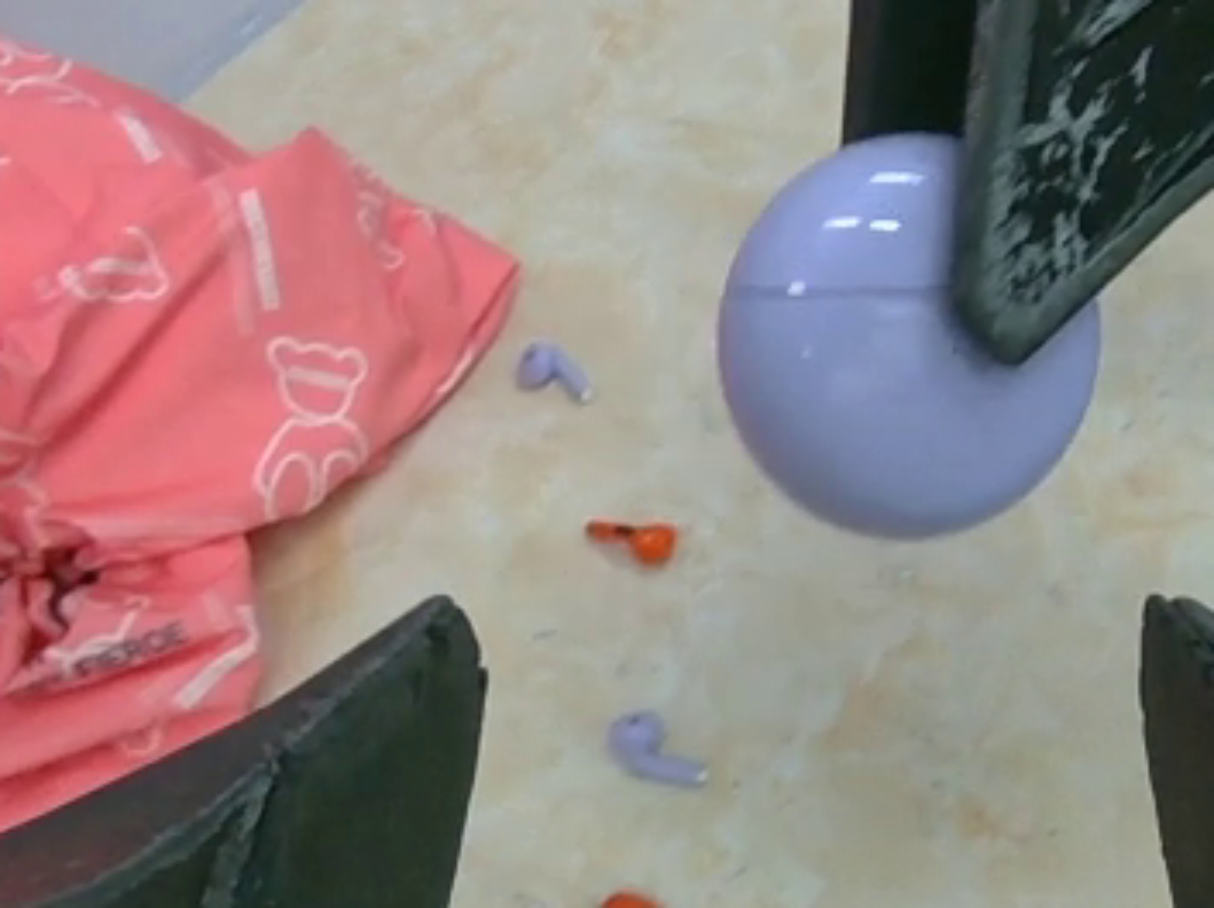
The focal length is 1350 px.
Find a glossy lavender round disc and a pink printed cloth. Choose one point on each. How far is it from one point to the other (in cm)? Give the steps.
Glossy lavender round disc: pixel (868, 407), depth ≈ 15.2 cm
Pink printed cloth: pixel (73, 342), depth ≈ 43.1 cm
Offset across the image ≈ 24.6 cm
Depth offset = 43.1 - 15.2 = 27.9 cm
Distance = √(offset across the image² + depth offset²) = √(24.6² + 27.9²) = 37.2 cm
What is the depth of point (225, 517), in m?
0.438
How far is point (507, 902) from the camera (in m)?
0.388
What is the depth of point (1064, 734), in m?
0.407
